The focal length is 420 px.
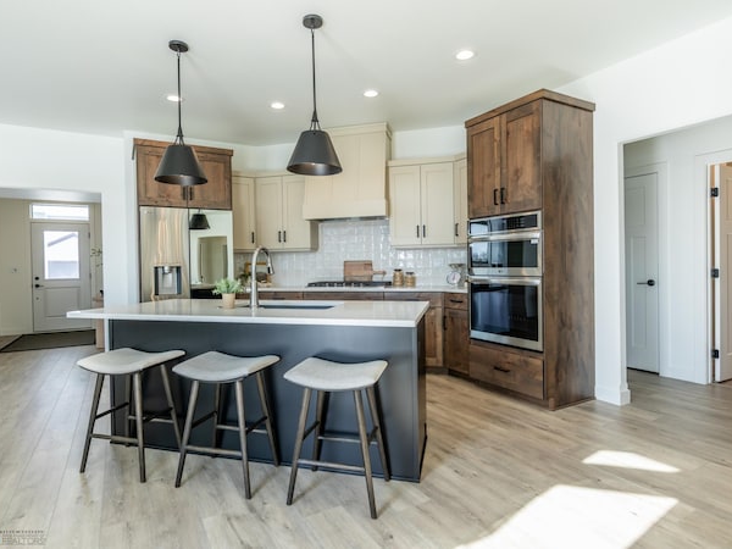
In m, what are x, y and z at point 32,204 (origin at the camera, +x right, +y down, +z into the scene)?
(-5.99, -1.26, 7.48)

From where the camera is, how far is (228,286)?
114 inches

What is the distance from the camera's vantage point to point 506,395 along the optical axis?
12.1 ft

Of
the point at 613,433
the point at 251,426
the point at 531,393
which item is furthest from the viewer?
the point at 531,393

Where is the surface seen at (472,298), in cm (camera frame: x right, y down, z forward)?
(100, 22, 394)

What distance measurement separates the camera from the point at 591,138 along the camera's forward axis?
11.8ft

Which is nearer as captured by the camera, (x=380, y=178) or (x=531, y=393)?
(x=531, y=393)

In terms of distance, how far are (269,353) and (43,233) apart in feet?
24.3

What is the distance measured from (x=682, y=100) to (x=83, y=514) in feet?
14.7

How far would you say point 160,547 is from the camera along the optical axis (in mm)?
1756

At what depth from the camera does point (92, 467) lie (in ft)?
8.05

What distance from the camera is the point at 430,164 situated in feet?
15.3

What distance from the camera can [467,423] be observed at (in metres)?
3.07

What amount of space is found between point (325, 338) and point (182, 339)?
100 centimetres

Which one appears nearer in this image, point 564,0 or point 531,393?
point 564,0

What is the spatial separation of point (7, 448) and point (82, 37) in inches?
110

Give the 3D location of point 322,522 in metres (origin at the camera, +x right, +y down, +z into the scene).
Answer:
(-0.20, 1.14, 1.92)

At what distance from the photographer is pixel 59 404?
3592 millimetres

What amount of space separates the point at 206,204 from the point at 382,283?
219 cm

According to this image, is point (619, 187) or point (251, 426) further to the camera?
point (619, 187)

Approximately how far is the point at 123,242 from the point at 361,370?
13.8 feet

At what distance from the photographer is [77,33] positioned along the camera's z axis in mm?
2800

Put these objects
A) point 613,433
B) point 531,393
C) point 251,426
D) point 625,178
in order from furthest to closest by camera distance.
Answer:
point 625,178
point 531,393
point 613,433
point 251,426
